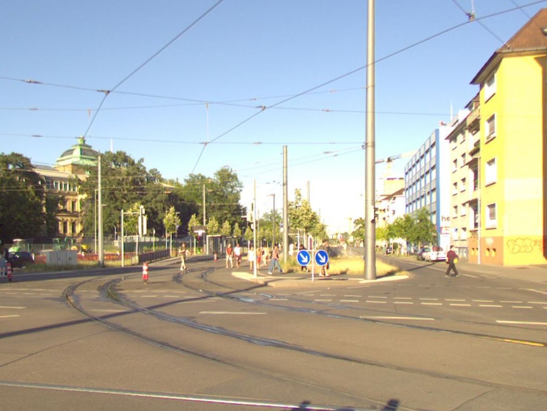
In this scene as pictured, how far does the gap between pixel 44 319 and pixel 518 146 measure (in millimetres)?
36620

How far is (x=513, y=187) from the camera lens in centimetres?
3882

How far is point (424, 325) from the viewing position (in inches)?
371

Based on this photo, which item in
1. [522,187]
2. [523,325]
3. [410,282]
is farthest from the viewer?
[522,187]

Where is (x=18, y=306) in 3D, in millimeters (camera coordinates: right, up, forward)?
(-6914, -2634, 13043)

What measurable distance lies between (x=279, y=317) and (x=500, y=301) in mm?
7361

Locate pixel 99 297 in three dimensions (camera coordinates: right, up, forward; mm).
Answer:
(-5465, -2787, 15346)

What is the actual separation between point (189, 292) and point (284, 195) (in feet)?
66.1

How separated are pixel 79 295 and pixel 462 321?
11.8 metres

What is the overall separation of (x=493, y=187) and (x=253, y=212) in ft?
79.7

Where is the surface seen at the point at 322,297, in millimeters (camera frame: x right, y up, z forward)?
(1416, -2640, 15158)

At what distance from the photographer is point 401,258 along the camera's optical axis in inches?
3092

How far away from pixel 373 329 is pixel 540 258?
33.7m

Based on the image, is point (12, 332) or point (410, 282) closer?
point (12, 332)

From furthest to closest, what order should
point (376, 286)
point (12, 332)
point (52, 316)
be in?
1. point (376, 286)
2. point (52, 316)
3. point (12, 332)

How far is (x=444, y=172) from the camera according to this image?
76.5 metres

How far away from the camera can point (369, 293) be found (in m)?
16.6

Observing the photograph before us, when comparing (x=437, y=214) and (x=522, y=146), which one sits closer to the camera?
(x=522, y=146)

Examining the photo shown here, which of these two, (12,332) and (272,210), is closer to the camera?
(12,332)

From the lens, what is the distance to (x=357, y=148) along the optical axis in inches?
932

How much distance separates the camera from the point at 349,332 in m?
8.60

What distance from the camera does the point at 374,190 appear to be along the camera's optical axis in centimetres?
2319

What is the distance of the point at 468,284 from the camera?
2146 cm
